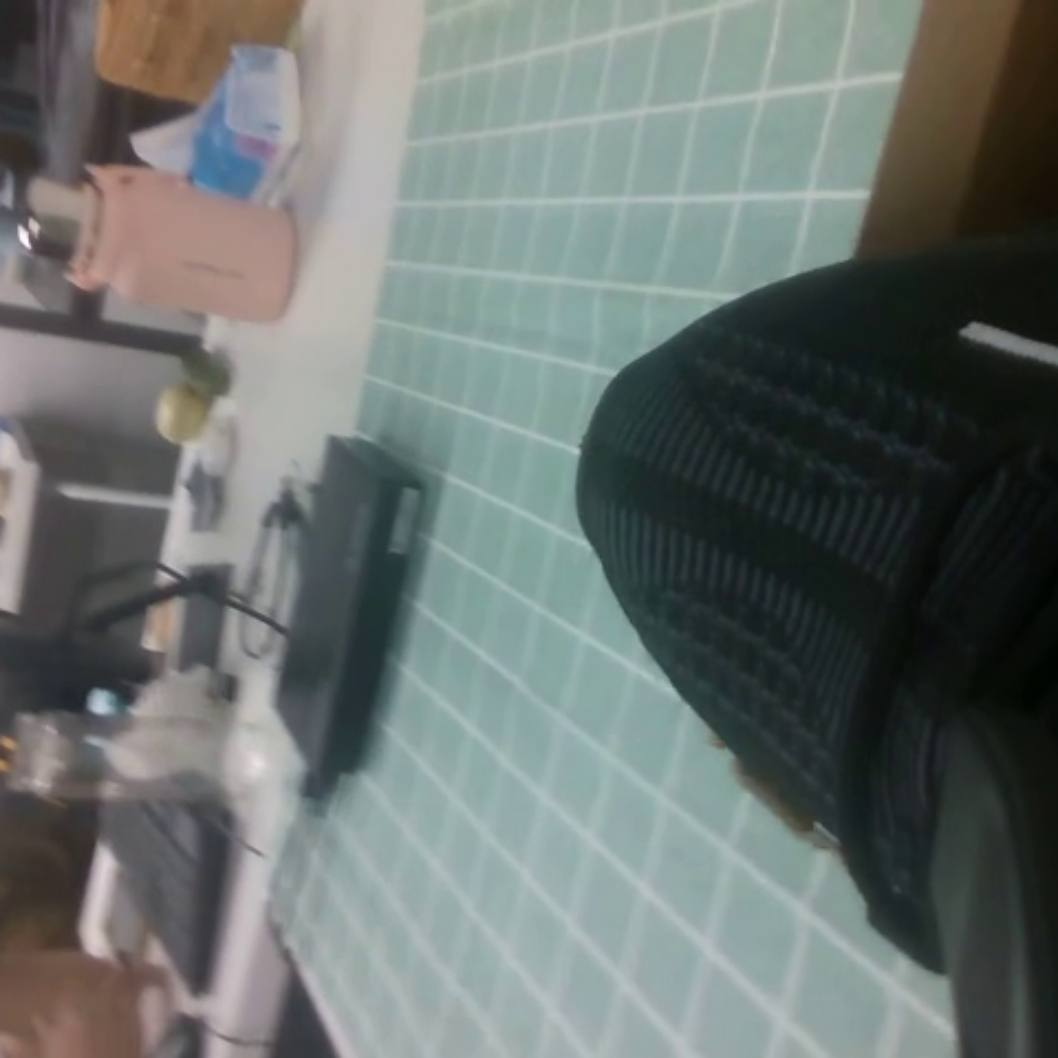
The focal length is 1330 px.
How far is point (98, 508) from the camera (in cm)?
441.2
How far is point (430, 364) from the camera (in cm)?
91.0
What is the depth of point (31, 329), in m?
2.051
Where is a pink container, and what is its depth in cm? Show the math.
Position in the image: (181, 247)
Edge pixels: (175, 307), (197, 190)
Size in the image = √((197 - 175)² + (307 - 190)²) = 119 px
True size ≈ 11.5 cm
Depth = focal length × true size / size in the image = 1330 × 11.5 / 119 = 128.5 cm
